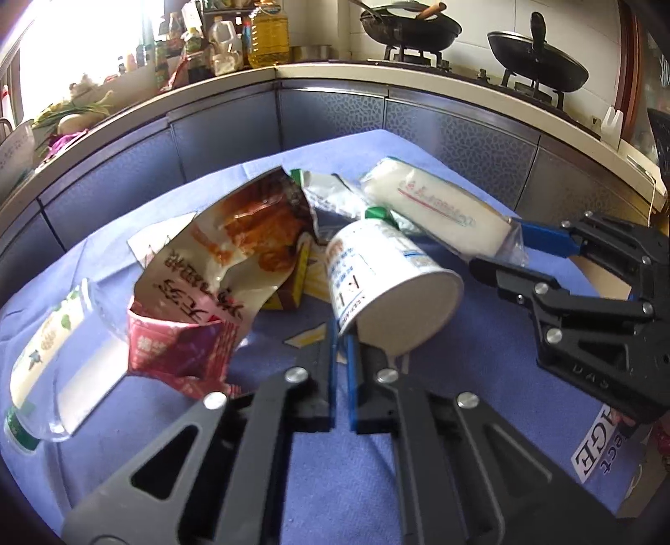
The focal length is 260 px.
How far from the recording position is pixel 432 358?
0.147m

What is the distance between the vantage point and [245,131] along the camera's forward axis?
0.669m

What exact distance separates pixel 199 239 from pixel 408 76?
563mm

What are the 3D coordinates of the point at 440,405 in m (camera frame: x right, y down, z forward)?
(0.032, 0.044, 0.069)

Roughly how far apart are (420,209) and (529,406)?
15.0 cm

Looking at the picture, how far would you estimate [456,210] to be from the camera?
0.132m

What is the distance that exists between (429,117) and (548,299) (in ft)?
1.824

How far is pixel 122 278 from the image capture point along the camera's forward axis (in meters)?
0.183

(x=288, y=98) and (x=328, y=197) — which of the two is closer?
(x=328, y=197)

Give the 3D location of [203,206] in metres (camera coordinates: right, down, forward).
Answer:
(-0.142, -0.062, 0.240)

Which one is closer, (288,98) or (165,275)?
(165,275)

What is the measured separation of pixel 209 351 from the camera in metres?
0.120

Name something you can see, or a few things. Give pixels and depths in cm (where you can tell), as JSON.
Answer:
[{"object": "blue cloth", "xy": [335, 474], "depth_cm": 10.3}, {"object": "kitchen counter", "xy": [335, 71], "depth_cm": 53.2}, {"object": "red carton", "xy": [180, 348], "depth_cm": 11.2}, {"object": "tissue pack", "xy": [436, 210], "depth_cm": 13.7}, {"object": "plastic bottle", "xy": [46, 361]}, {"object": "printed box", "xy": [595, 453]}]

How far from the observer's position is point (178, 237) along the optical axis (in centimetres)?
12.9

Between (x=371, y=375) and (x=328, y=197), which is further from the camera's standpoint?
(x=328, y=197)

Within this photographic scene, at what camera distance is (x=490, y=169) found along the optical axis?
0.485 meters

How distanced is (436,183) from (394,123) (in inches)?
20.74

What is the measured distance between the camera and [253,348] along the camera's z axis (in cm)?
15.2
